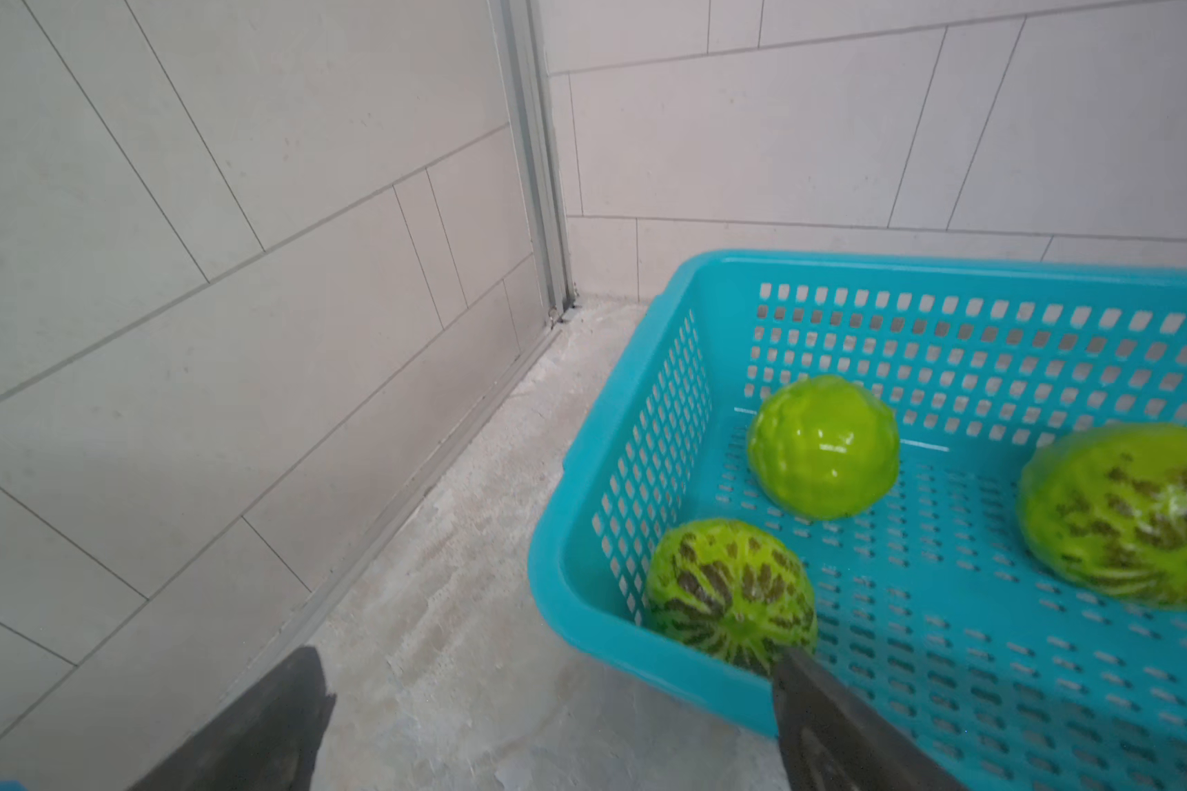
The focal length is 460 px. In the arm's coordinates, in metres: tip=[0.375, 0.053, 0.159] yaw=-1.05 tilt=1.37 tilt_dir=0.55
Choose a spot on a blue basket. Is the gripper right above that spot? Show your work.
Blue basket: at (1048, 685)
Where the gripper would land: below the picture
Error right in the picture ≈ 0.190 m
Error up in the picture ≈ 0.038 m
Picture right, in the arm's axes = (cos(yaw), sin(yaw)) = (cos(-1.05), sin(-1.05)) = (0.498, -0.867)
Picture up, in the arm's axes = (-sin(yaw), cos(yaw)) = (0.867, 0.498)
Move = error right · picture right + error up · picture up = 0.190 · (0.498, -0.867) + 0.038 · (0.867, 0.498) = (0.128, -0.146) m
Target = tip + move = (0.375, 0.053) + (0.128, -0.146) = (0.503, -0.093) m
Distance to move = √(0.128² + (-0.146)²) = 0.194 m
Lined up (within 0.02 m)? 0.194 ≥ 0.02, so no
